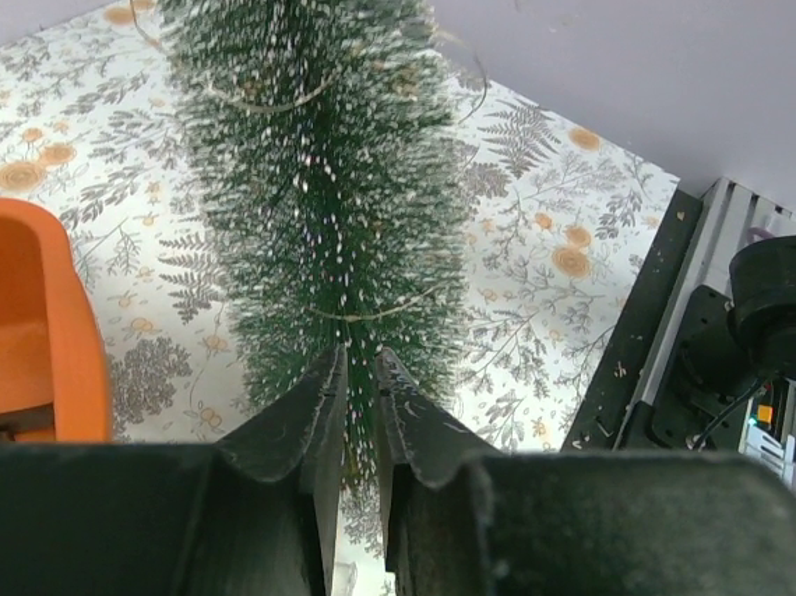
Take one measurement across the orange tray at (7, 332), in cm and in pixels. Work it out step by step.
Actual size ≈ 14.2 cm
Opposite edges: (13, 200), (13, 409)
Size in the image = 409 - 200 = 209 px
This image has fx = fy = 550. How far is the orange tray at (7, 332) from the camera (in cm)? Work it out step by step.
Depth = focal length * actual size / size in the image = 550 * 14.2 / 209 = 37.4 cm
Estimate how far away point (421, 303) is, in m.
0.227
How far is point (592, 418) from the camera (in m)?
0.464
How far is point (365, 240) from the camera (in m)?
0.211
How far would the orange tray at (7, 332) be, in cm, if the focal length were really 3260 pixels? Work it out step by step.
Depth = focal length * actual size / size in the image = 3260 * 14.2 / 209 = 221.5 cm
